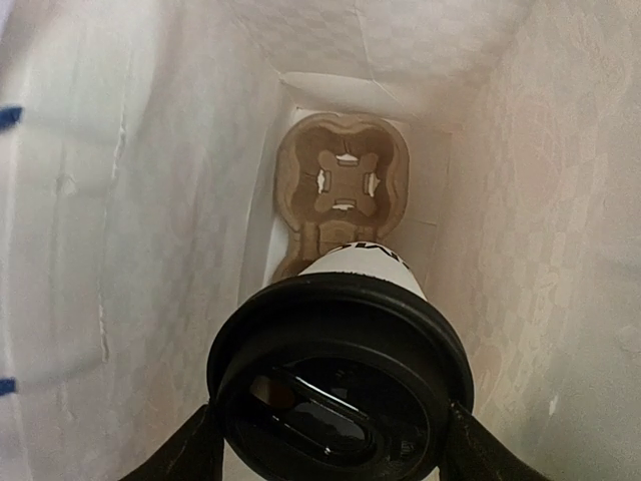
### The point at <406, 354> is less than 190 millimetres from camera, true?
Yes.

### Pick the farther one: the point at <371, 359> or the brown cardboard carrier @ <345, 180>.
The brown cardboard carrier @ <345, 180>.

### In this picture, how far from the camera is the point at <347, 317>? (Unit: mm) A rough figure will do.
84 millimetres.

